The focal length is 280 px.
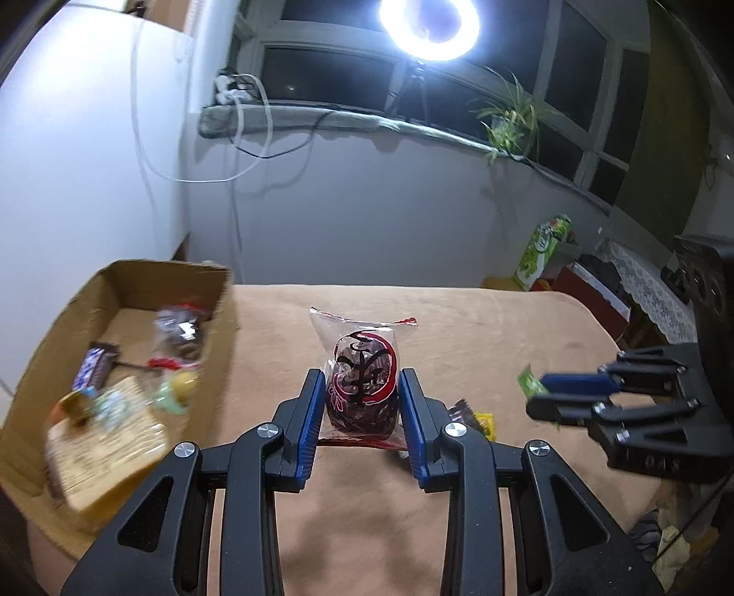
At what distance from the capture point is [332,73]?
39.72 inches

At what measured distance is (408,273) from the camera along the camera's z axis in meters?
0.876

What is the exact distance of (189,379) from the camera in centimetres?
18.5

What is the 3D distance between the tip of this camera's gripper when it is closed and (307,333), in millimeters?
156

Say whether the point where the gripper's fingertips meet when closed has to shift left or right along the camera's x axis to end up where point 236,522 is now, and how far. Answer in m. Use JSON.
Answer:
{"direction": "left", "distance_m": 0.026}

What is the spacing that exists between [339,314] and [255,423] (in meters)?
0.151

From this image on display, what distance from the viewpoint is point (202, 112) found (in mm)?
455

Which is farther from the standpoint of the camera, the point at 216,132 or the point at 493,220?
the point at 493,220

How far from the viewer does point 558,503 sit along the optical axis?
0.149ft

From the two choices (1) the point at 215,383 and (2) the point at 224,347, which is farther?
(2) the point at 224,347

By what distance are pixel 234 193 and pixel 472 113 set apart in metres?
0.711

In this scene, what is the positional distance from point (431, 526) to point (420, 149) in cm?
73.7

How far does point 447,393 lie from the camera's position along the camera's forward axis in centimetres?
25.1

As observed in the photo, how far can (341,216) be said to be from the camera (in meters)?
0.712

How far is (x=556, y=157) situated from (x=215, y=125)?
204.0 cm

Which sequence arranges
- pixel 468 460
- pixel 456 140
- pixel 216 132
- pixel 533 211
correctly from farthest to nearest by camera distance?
1. pixel 533 211
2. pixel 456 140
3. pixel 216 132
4. pixel 468 460

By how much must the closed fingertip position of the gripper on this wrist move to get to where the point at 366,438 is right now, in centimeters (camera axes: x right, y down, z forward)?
(0.2, 1.8, -2.8)

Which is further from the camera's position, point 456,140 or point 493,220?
point 493,220

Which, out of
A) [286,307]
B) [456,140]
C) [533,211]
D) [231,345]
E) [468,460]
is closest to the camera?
[468,460]

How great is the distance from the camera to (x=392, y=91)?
43.61 inches

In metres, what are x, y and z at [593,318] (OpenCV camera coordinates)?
(0.445, 0.026, 0.407)

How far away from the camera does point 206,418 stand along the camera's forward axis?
6.47 inches

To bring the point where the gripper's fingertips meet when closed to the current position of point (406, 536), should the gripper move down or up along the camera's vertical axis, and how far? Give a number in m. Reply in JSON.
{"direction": "down", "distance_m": 0.124}

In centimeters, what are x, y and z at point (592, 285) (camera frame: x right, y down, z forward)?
(77.6, -6.6, 71.8)

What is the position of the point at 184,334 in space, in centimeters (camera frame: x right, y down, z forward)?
(-15.2, 2.5, 20.6)

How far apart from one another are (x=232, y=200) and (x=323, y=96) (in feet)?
2.908

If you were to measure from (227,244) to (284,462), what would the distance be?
29.24 inches
